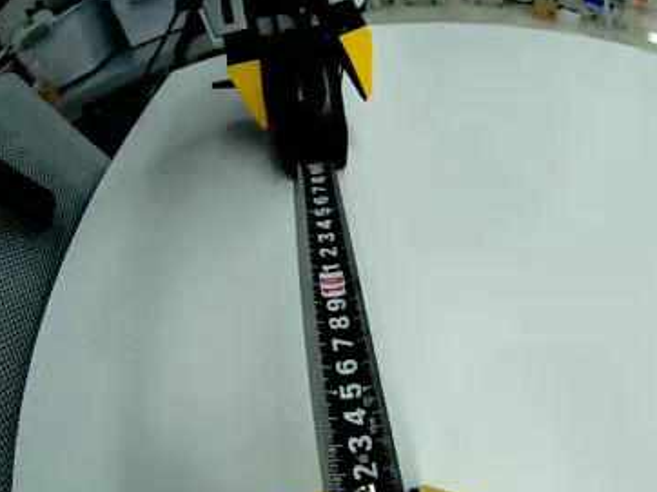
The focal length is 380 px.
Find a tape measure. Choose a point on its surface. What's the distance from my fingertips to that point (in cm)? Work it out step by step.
Where the fingertips would meet: at (388, 478), depth ≈ 12.5 cm
Tape measure: at (358, 443), depth ≈ 12.5 cm
Forward = object depth - fingertip depth = 12.5 - 12.5 = 0.0 cm
Right of the fingertips ≈ -1.0 cm
Down from the fingertips ≈ -1.4 cm
Distance = sqrt(forward^2 + right^2 + down^2) = sqrt(0.0^2 + (-1.0)^2 + (-1.4)^2) = 1.7 cm
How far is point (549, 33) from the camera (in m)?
0.435
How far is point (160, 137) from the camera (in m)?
0.283
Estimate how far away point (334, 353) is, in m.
0.146
